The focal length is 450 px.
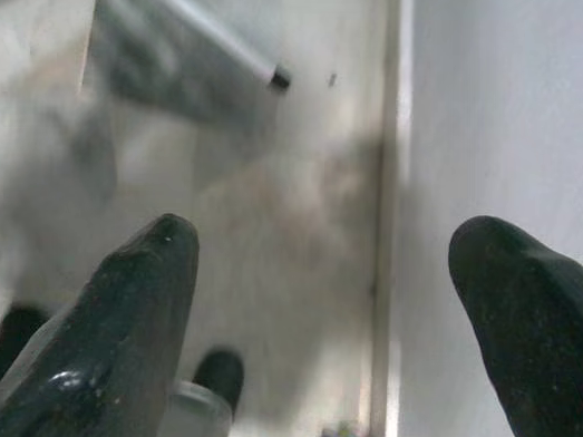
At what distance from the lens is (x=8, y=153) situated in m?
0.669

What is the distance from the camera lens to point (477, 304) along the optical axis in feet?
0.298

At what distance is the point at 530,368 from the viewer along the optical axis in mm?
73

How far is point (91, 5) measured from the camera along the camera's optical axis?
0.718m

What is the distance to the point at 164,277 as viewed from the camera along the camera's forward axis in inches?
2.94

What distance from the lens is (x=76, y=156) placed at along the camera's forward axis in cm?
69.8

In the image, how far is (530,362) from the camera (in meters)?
0.072

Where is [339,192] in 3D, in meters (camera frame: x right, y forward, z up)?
(0.074, 0.707, 0.042)

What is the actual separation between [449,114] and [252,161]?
1.100 feet

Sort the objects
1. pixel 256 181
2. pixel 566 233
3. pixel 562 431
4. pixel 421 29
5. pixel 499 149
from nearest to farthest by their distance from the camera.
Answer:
pixel 562 431, pixel 566 233, pixel 499 149, pixel 421 29, pixel 256 181

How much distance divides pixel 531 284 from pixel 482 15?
1.310ft

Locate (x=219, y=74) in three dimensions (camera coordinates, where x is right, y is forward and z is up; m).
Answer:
(-0.117, 0.723, 0.234)

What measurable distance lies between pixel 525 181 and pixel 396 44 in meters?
0.415

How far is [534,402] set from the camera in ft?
0.235

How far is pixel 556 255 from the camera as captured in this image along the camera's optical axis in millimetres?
77

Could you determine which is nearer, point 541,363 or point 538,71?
point 541,363

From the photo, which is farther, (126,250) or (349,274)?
(349,274)

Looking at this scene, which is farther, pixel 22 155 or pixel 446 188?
pixel 22 155

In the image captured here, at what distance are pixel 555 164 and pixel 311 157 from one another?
17.81 inches

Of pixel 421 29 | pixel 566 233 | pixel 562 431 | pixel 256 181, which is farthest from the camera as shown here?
pixel 256 181

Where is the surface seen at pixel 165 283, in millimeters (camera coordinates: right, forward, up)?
(-21, 74, -11)
